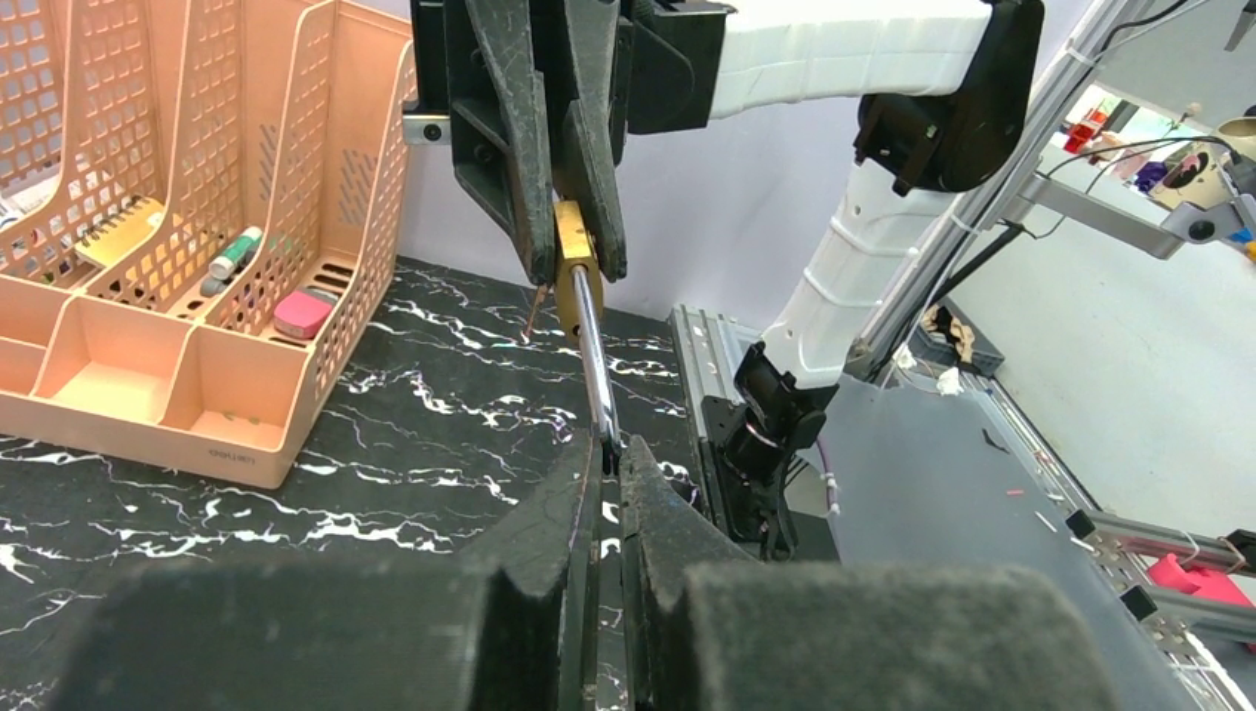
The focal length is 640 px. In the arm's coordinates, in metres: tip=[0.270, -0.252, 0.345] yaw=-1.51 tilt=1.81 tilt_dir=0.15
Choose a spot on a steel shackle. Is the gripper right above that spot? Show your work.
Steel shackle: at (588, 348)
Going straight down, the gripper lands: below the image
Gap right in the image ≈ -0.009 m
Gap up in the image ≈ 0.017 m
Image right, in the arm's axes = (cos(yaw), sin(yaw)) = (cos(-1.51), sin(-1.51)) = (0.061, -0.998)
Image up, in the arm's axes = (-sin(yaw), cos(yaw)) = (0.998, 0.061)
Move = gap right * image right + gap up * image up = -0.009 * (0.061, -0.998) + 0.017 * (0.998, 0.061) = (0.016, 0.010) m
New position = tip + move = (0.270, -0.252) + (0.016, 0.010) = (0.286, -0.242) m
Distance to move = sqrt(0.016^2 + 0.010^2) = 0.019 m
Lined up (within 0.02 m)? 0.019 < 0.02, so yes
